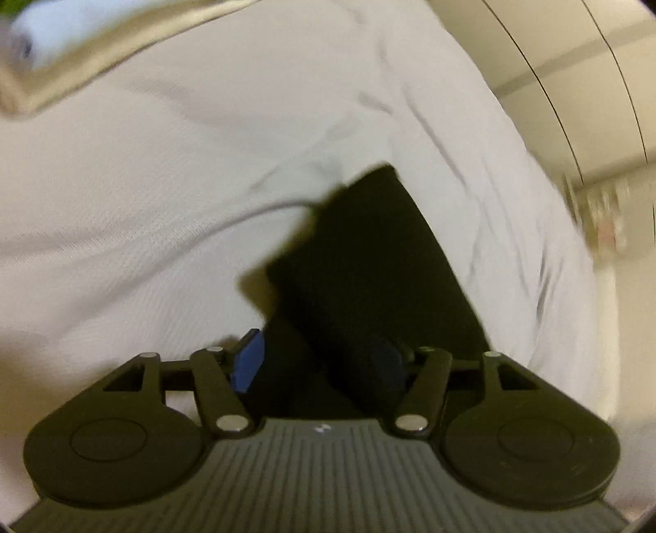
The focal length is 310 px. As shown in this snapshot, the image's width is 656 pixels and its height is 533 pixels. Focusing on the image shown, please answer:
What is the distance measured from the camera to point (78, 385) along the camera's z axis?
109mm

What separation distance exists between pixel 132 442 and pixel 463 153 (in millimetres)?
578

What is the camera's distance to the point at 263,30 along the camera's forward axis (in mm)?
244

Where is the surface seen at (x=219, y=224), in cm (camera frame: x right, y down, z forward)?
(-6.6, -2.3, 18.7)

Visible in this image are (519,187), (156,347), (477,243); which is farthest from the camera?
(519,187)

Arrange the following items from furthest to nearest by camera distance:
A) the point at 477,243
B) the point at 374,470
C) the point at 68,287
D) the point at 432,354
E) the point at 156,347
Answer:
the point at 477,243 > the point at 156,347 > the point at 68,287 > the point at 432,354 > the point at 374,470

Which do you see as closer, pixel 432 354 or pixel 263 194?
pixel 432 354

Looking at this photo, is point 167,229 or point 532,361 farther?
point 532,361

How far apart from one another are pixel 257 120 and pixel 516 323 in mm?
559

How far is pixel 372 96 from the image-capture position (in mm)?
336

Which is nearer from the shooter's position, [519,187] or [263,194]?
[263,194]

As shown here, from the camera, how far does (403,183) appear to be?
347mm

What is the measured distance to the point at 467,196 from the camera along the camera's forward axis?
0.46 meters

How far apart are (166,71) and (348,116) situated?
19.2 cm

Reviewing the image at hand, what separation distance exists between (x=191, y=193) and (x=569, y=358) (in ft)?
2.78

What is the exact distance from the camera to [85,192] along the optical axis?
13.8cm

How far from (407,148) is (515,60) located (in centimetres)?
181.2

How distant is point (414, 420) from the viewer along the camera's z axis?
60 mm

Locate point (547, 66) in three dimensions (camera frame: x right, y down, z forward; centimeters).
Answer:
(139.2, -120.5, 119.7)

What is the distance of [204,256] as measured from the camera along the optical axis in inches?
6.95

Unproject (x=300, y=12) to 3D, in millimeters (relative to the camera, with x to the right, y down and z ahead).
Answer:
(-27, -300, 275)

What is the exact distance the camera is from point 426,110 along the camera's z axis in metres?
0.42

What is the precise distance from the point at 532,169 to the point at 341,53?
0.95 metres
